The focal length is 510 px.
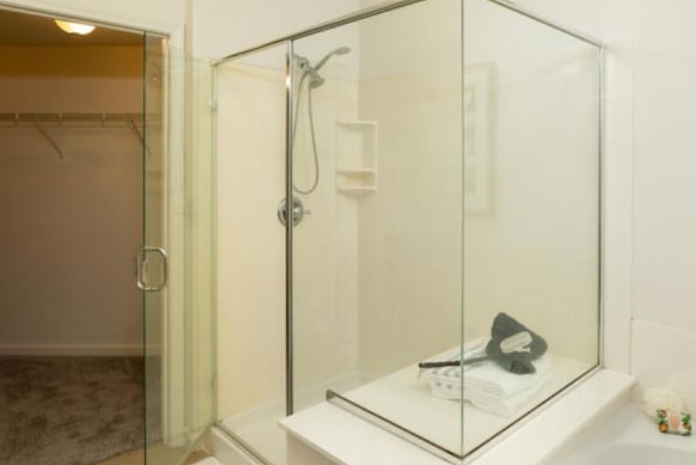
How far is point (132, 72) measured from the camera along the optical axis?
13.4ft

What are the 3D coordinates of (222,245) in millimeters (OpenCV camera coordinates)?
(-621, 63, 2562)

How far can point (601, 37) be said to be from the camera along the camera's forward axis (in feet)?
6.47

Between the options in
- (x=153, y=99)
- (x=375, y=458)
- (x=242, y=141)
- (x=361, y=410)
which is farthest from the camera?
(x=242, y=141)

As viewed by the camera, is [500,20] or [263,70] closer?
[500,20]

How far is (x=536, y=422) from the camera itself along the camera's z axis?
1.67 meters

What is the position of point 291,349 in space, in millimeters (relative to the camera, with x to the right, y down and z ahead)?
(-247, 512, 2250)

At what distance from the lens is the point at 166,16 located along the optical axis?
2.41 meters

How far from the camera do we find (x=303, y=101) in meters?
2.23

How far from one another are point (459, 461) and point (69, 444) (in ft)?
7.01

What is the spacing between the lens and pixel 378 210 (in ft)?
6.96

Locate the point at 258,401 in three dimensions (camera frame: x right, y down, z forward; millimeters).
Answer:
(-451, 859, 2623)

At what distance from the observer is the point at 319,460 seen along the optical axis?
5.32ft

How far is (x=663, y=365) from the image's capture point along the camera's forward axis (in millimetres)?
1863

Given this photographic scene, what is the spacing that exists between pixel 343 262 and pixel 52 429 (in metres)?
1.88

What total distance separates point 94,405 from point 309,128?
220 centimetres

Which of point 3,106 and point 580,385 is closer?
point 580,385

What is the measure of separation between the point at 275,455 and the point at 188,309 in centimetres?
77

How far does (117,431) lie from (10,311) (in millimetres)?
1992

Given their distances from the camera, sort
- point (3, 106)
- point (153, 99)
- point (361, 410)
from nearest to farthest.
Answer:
point (361, 410)
point (153, 99)
point (3, 106)

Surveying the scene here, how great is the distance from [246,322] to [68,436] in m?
1.12

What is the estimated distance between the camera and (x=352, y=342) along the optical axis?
2.21 m

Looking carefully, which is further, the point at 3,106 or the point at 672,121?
the point at 3,106
